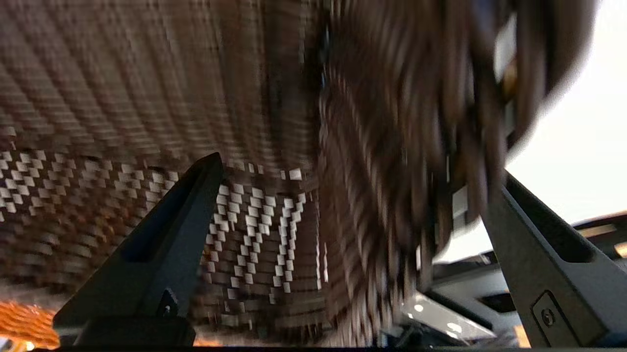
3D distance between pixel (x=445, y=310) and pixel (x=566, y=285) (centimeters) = 28.3
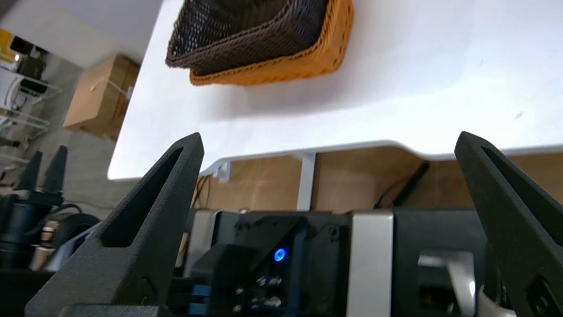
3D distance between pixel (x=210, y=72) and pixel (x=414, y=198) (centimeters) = 68.7
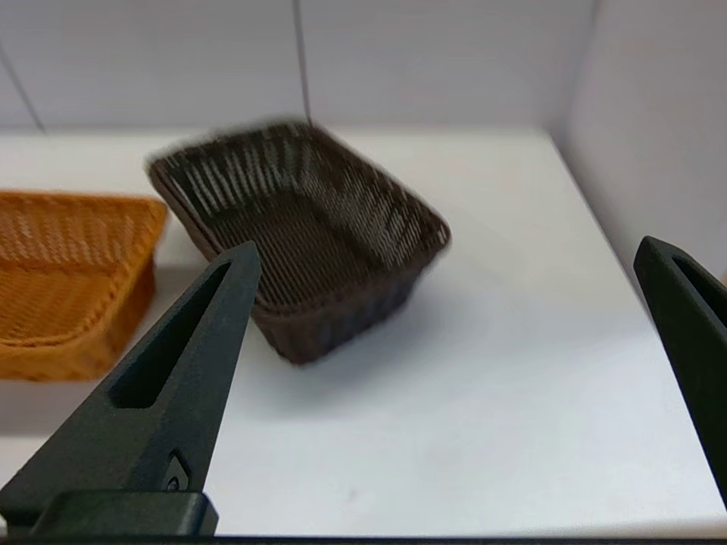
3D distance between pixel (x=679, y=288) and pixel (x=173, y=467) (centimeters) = 10.4
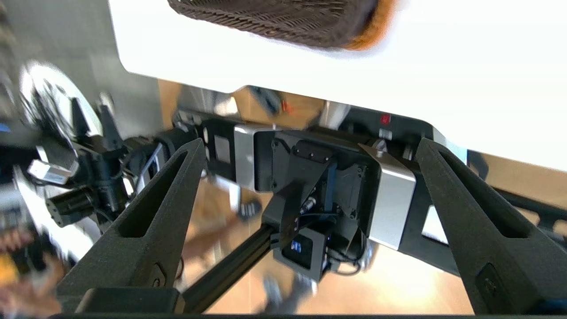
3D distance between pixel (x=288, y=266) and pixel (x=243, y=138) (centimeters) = 27.2
